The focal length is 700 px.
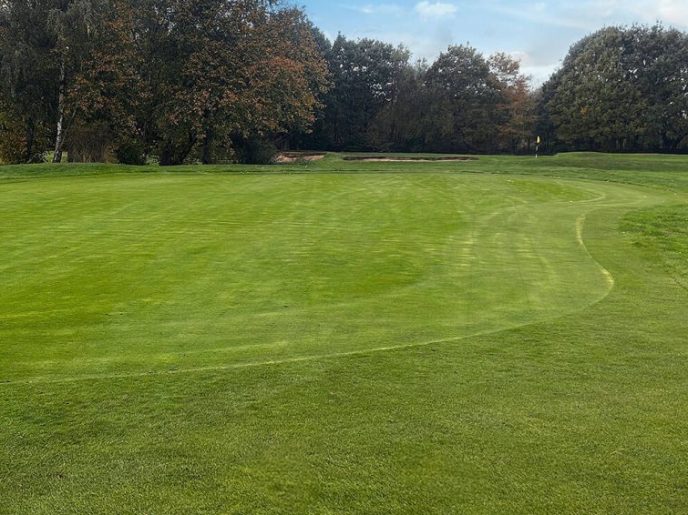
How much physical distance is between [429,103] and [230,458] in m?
72.5

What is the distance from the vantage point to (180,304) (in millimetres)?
7093

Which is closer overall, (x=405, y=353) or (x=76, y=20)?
(x=405, y=353)

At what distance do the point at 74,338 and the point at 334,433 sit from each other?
108 inches

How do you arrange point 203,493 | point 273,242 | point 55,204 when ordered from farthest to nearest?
point 55,204, point 273,242, point 203,493

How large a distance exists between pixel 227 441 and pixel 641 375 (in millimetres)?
3281

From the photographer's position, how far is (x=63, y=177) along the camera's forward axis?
82.4 feet

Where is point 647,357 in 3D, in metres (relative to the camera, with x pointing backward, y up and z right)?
(-6.19, -0.80, 2.37)

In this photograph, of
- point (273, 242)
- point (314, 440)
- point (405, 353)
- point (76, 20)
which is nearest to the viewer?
point (314, 440)

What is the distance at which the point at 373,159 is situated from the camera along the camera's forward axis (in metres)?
52.2

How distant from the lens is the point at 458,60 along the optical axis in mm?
73228

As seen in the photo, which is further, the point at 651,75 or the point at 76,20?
the point at 651,75

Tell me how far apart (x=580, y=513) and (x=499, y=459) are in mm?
584

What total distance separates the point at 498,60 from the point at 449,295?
71351 millimetres

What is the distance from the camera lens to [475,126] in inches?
2898

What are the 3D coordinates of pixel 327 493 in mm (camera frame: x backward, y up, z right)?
(-3471, -1146, -91)

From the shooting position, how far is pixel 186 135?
41185mm

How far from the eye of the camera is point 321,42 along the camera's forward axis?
7140cm

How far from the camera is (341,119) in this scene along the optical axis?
73958mm

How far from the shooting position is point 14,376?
15.8ft

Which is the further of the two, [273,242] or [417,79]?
[417,79]

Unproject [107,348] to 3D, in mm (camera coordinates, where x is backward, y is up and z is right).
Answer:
(-5547, -755, -1938)

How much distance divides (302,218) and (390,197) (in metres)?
5.33
